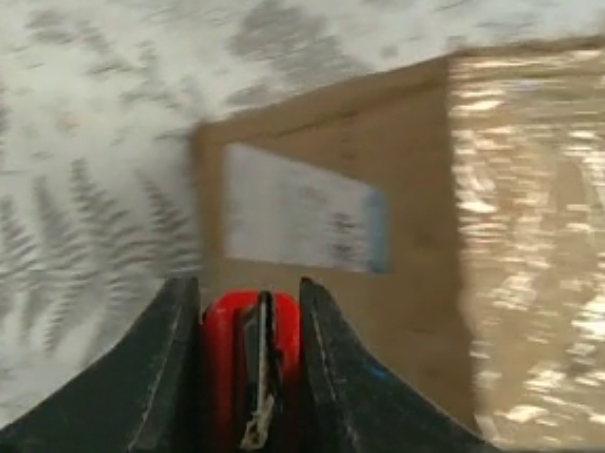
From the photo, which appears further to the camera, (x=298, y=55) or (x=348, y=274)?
(x=298, y=55)

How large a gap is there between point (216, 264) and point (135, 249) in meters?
0.04

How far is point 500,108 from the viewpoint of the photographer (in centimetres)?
21.5

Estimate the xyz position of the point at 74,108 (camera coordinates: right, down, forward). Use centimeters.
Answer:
(-10.6, -5.5, 37.9)

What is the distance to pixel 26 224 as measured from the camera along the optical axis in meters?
0.37

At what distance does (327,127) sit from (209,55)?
15.4 centimetres

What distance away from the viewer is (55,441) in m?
0.08

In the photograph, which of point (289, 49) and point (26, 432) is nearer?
point (26, 432)

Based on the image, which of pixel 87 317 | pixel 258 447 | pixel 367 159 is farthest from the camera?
pixel 87 317

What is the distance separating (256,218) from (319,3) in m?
0.15

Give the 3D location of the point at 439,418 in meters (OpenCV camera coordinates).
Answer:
(0.014, 0.020, 0.088)

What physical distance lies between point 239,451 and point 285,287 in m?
0.20

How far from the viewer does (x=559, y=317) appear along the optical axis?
0.22m

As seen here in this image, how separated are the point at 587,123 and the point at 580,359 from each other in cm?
6.3

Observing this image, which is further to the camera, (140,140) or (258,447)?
(140,140)

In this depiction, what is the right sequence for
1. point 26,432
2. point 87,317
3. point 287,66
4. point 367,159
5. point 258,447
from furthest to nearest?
point 287,66 → point 87,317 → point 367,159 → point 258,447 → point 26,432

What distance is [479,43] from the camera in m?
0.48

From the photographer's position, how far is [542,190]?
0.22 meters

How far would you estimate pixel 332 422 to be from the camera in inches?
3.45

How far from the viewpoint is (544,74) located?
22.0 centimetres

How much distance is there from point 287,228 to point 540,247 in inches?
4.36

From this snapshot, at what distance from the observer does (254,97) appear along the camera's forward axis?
420 mm

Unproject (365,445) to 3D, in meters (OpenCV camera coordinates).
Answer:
(0.006, 0.021, 0.079)
